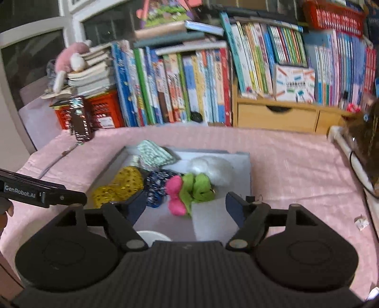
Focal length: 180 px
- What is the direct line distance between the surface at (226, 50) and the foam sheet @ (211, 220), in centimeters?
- approximately 39.6 centimeters
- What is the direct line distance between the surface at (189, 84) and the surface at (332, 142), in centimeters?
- approximately 45.9 centimeters
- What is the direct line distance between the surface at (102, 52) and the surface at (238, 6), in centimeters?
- approximately 52.7 centimeters
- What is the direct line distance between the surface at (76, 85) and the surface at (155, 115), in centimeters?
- approximately 31.6 centimeters
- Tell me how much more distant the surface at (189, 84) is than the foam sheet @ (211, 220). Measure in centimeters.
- approximately 31.5 centimeters
